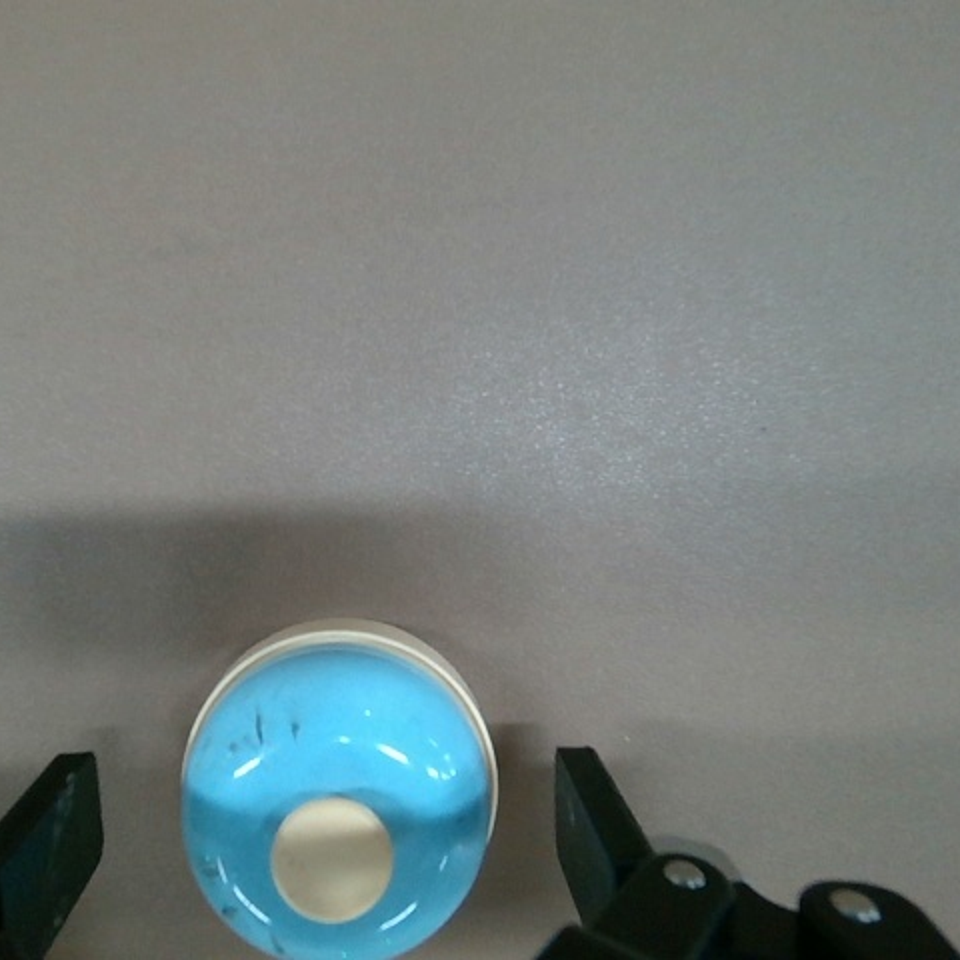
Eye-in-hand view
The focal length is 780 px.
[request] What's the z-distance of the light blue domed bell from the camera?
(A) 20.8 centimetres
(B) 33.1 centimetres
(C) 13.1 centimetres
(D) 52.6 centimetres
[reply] (C)
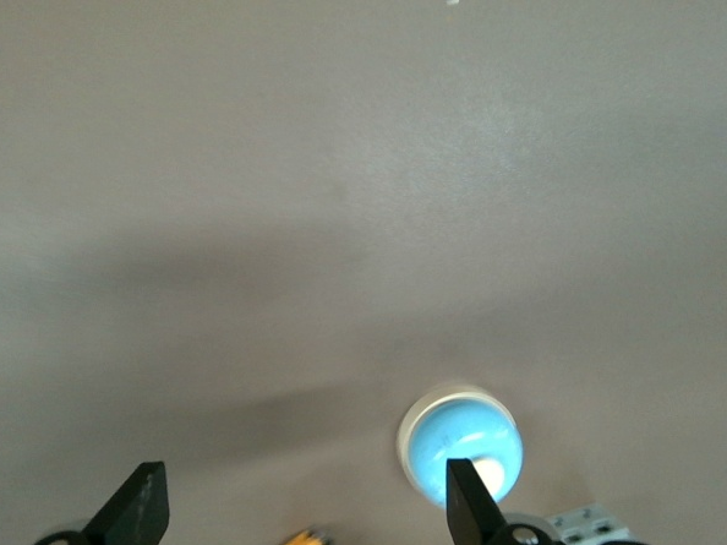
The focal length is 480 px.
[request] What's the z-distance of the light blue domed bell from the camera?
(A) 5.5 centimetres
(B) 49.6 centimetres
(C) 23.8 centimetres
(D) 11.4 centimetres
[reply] (C)
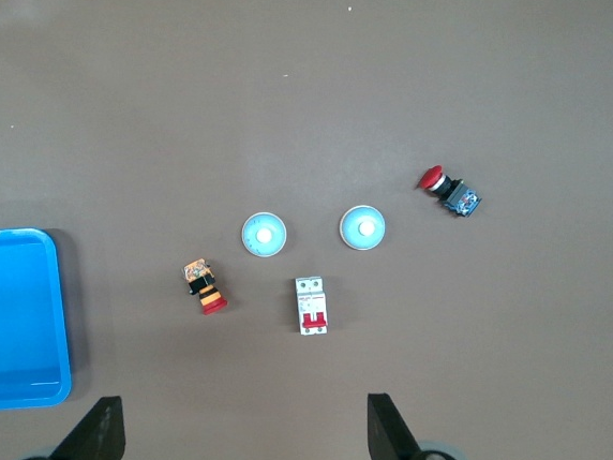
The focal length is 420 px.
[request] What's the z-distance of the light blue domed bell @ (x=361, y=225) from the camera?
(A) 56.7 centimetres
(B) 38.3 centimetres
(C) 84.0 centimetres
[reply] (A)
